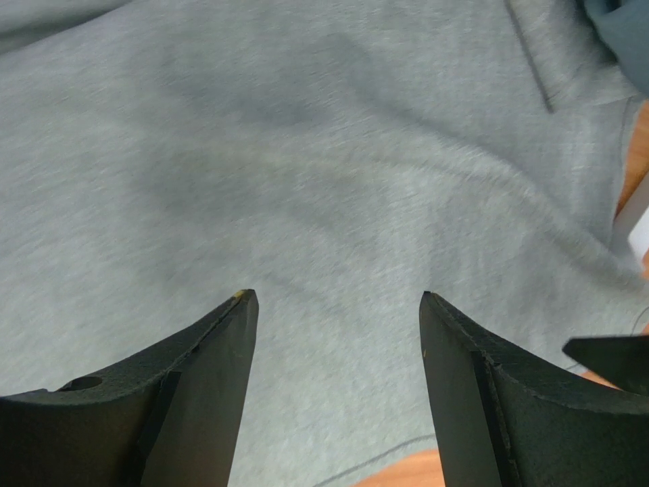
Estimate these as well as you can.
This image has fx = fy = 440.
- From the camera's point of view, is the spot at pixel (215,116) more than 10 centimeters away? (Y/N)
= Y
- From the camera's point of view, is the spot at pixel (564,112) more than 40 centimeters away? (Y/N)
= N
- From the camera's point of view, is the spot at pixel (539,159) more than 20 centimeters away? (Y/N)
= Y
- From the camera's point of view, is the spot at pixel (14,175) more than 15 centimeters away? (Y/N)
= Y
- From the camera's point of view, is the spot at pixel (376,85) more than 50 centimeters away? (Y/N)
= N
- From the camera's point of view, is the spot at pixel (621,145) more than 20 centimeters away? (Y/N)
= Y
